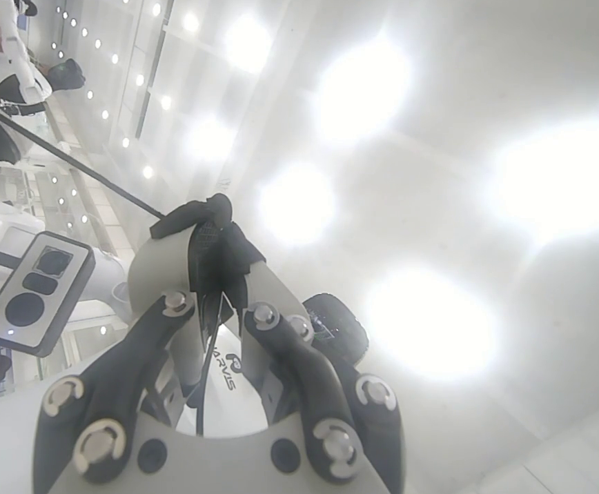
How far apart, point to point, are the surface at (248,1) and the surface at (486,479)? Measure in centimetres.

Around 643.3 cm

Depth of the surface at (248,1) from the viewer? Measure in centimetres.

Around 415.3 cm

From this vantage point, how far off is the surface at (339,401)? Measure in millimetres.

Around 74 mm

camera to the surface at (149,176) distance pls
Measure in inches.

Around 197.0 in

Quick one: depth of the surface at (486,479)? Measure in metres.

Around 3.892 m

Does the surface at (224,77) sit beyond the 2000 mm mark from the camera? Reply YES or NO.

YES

